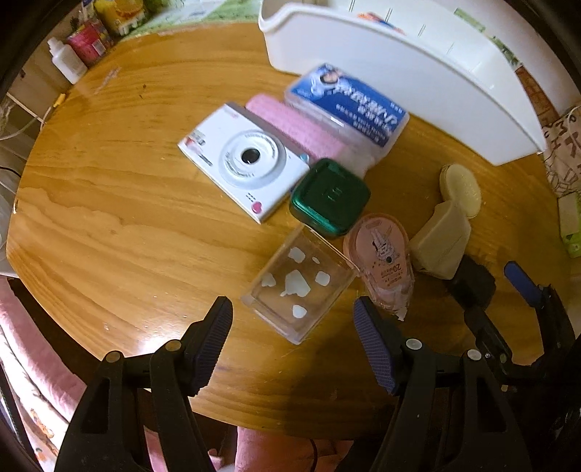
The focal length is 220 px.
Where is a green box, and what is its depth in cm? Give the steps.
Location: (329, 199)
Edges: (301, 180), (357, 218)
Size in pixels = √((357 − 301)² + (218 − 180)²) = 68 px
Real size ≈ 3.7 cm
Depth = focal length × real size / size in pixels = 220 × 3.7 / 68 = 12.0 cm
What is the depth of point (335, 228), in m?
0.117
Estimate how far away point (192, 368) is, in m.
0.064
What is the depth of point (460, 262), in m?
0.139
